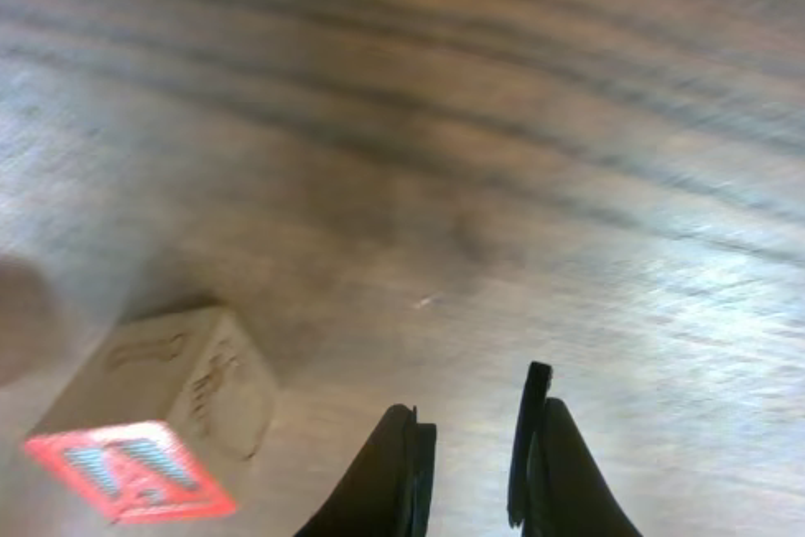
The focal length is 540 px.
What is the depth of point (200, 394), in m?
0.10
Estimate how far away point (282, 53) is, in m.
0.08
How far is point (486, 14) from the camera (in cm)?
7.8
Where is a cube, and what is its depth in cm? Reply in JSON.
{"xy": [147, 435], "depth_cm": 9.6}
